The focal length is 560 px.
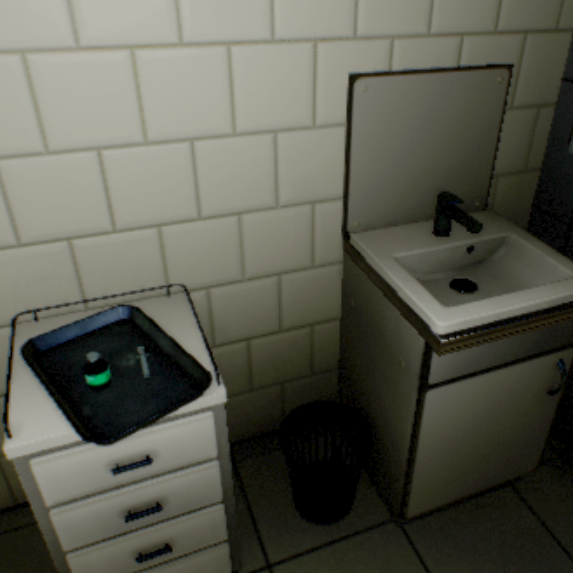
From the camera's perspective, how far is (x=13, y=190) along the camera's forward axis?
5.04 ft

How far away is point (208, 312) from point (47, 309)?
0.49 meters

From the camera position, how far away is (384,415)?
191 centimetres

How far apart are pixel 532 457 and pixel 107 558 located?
1.49 m

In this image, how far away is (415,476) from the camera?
183 cm

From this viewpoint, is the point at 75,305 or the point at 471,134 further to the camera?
the point at 471,134

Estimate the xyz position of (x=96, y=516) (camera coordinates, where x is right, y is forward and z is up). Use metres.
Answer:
(-0.48, 1.49, -0.60)

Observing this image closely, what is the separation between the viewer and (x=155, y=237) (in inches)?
68.2

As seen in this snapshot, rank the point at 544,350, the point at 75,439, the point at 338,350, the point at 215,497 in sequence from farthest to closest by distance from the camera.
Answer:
the point at 338,350
the point at 544,350
the point at 215,497
the point at 75,439

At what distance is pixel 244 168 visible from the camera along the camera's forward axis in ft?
5.61

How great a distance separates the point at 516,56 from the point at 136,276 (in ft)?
4.73

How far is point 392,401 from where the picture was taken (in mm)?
1821

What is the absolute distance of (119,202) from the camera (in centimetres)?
164

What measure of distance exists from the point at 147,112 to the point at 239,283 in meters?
0.63

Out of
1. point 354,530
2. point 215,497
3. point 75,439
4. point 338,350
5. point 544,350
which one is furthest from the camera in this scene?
point 338,350

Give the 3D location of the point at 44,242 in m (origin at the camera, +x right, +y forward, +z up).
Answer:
(-0.67, 1.63, 0.12)

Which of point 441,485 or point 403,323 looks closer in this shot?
point 403,323

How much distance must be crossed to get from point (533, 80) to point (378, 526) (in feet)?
5.59

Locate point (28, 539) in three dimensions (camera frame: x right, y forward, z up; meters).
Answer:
(-0.91, 2.08, -0.90)

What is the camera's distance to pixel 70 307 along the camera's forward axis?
1.76 m

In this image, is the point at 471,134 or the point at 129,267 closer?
the point at 129,267

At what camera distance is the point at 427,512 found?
2060 millimetres

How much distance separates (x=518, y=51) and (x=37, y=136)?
1.50m
